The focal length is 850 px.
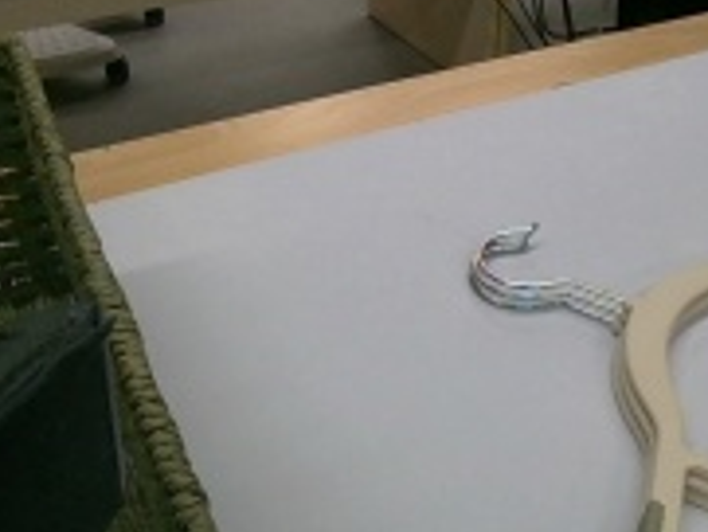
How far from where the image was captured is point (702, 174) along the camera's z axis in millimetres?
482

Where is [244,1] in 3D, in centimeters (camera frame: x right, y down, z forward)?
(-29.5, -72.6, 238.4)

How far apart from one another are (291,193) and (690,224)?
0.217m

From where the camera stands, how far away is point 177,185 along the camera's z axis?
1.579 ft

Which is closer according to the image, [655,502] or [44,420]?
[44,420]

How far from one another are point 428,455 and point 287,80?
5.719ft

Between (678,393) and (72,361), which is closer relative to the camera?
(72,361)

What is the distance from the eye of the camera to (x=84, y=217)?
9.44 inches

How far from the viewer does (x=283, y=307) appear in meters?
0.396

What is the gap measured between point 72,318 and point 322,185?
395 mm

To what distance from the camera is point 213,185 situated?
0.481 m

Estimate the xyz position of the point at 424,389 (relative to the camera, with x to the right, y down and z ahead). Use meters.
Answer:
(0.030, 0.051, 0.350)

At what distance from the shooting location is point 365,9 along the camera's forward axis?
233.4 centimetres

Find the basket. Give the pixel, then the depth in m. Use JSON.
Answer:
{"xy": [52, 181], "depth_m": 0.270}

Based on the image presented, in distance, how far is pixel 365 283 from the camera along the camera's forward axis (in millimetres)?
408

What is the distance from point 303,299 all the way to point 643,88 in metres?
0.315

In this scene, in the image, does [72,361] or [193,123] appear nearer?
[72,361]

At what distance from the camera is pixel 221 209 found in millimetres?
462
